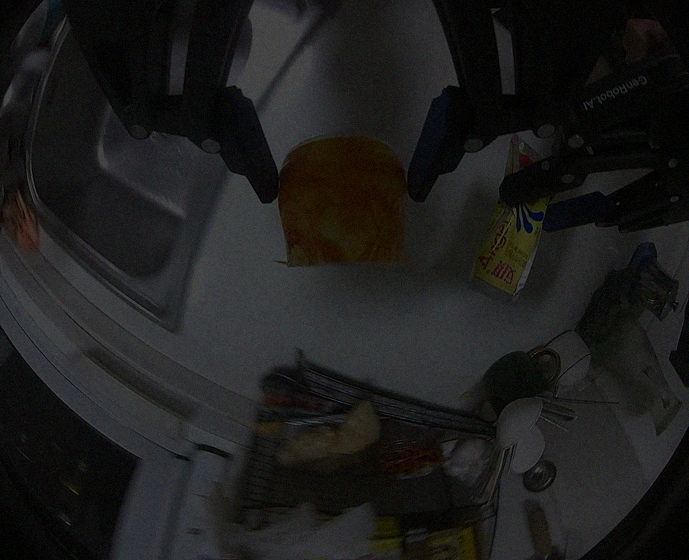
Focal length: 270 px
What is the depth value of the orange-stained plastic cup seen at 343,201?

approx. 0.084 m

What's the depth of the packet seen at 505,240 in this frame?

approx. 0.117 m

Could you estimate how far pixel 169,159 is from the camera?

approx. 0.183 m

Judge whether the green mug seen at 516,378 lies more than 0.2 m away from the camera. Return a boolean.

true

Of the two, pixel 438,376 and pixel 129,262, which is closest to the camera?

pixel 129,262

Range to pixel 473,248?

approx. 0.220 m

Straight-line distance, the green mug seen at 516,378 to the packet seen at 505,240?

approx. 0.246 m

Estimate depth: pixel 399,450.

approx. 0.271 m

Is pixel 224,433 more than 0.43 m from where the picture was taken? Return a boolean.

false

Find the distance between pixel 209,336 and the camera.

approx. 0.263 m

